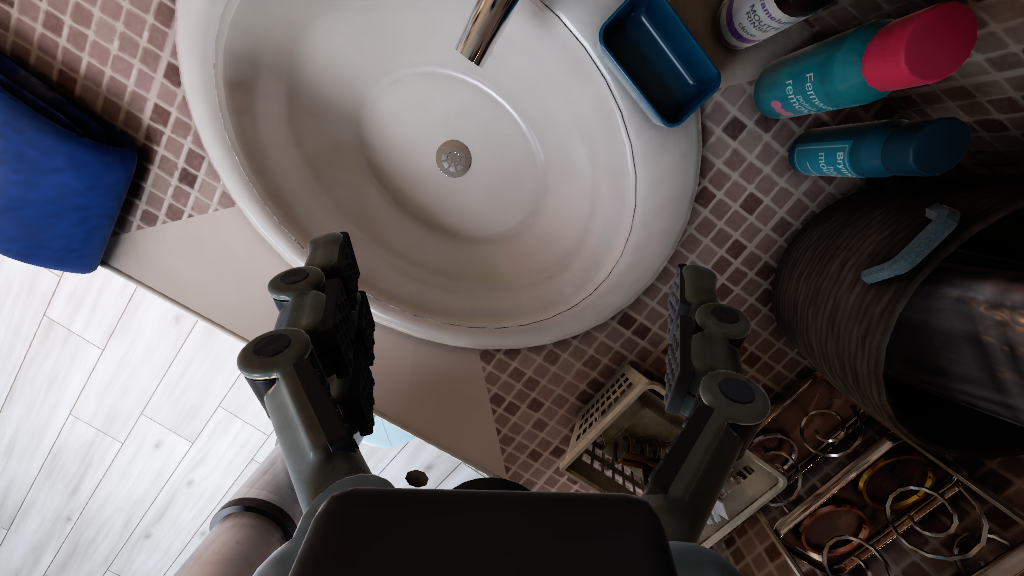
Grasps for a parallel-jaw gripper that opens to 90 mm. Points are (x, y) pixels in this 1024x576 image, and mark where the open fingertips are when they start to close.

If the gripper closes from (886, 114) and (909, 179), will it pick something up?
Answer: Yes

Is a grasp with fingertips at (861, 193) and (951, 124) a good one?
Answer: No

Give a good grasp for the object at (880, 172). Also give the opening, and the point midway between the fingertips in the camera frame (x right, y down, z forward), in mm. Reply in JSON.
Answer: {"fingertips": [[888, 185], [905, 109]], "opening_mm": 55, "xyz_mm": [295, -107, 289]}

